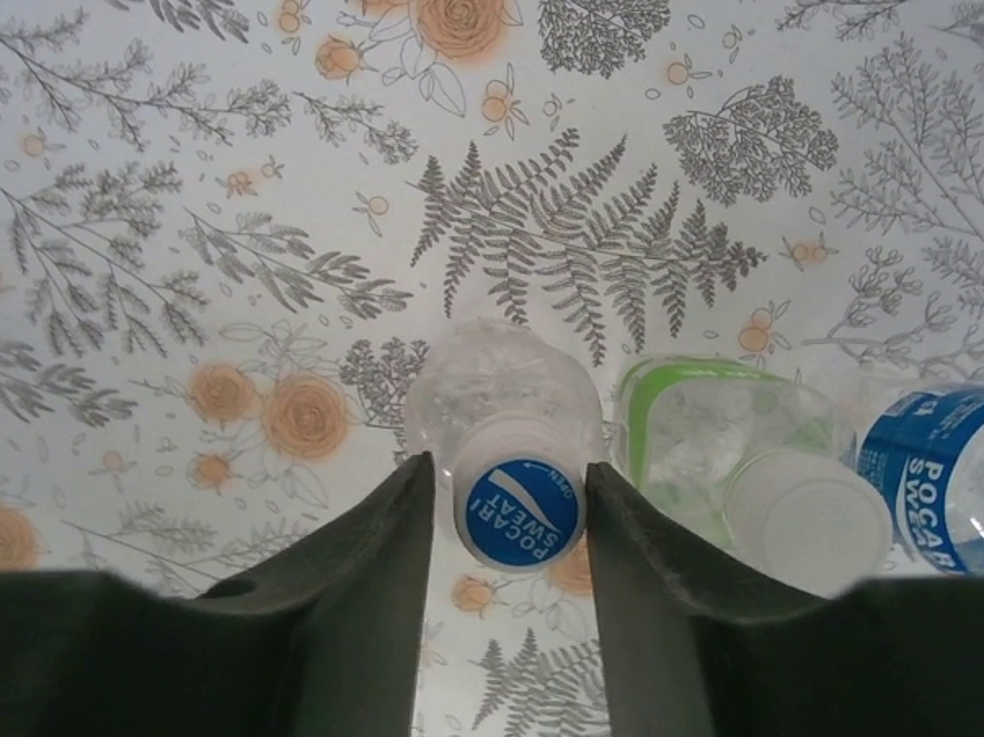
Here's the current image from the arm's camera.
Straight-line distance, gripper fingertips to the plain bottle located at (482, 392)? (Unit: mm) approx. 149 millimetres
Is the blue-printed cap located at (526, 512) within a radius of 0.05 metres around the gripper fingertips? yes
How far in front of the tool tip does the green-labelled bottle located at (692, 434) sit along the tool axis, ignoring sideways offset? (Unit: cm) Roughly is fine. approx. 3 centimetres
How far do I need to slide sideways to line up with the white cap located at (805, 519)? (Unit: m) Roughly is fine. right: 0.07 metres
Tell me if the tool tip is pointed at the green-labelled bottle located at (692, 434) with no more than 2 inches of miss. no
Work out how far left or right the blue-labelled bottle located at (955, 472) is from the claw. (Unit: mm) right: 128 millimetres
